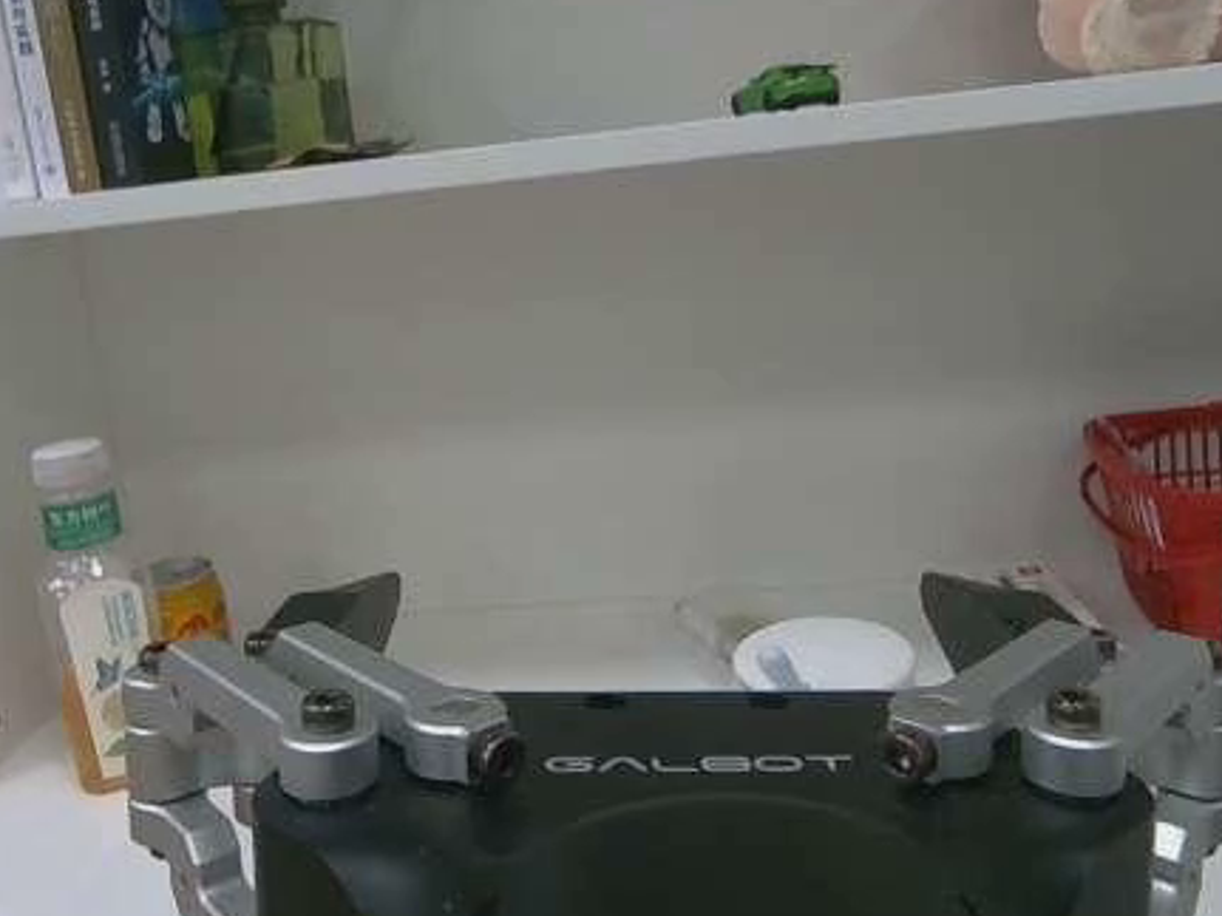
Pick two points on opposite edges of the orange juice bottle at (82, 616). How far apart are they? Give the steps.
Real span ≈ 5.5 cm
Opposite edges: (45, 624), (145, 605)
Span in the image = √((145 − 45)² + (624 − 605)²) = 102 px
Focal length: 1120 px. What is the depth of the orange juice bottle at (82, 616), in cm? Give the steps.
Distance from the camera = focal length × real span / span in the image = 1120 × 5.5 / 102 = 60.4 cm
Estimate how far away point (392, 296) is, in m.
0.821
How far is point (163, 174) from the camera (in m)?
0.654
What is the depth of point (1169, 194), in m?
0.755
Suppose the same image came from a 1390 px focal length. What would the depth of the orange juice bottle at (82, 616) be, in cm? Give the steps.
Distance from the camera = focal length × real span / span in the image = 1390 × 5.5 / 102 = 75.0 cm
